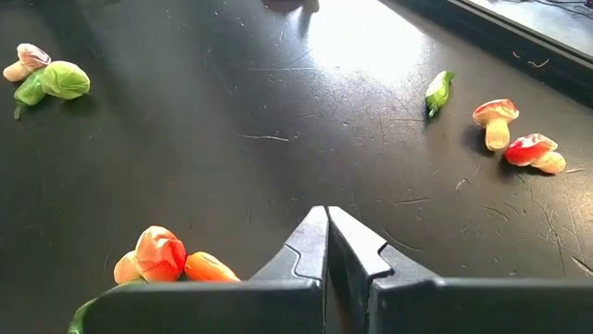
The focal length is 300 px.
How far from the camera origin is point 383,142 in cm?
21.9

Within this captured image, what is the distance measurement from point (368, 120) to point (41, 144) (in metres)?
0.238

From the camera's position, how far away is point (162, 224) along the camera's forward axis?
17.5cm

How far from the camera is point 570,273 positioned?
16.3cm

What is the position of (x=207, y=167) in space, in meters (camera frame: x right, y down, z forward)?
(-0.064, 0.000, 0.201)

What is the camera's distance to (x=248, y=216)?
0.588 feet

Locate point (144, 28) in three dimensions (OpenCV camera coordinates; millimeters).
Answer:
(-167, -146, 313)

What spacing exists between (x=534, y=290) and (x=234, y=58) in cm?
28.6

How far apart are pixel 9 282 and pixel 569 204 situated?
0.324m

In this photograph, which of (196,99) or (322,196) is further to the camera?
(196,99)

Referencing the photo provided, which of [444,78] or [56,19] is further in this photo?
[56,19]

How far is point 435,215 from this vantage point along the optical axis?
18.2 cm

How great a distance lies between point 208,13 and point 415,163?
28.1 centimetres

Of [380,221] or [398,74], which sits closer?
[380,221]

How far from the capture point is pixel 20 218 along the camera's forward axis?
17.5 centimetres

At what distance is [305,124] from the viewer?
0.228 meters

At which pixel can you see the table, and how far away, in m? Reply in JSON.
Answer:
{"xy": [241, 102], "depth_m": 0.242}

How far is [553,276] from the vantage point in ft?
0.529
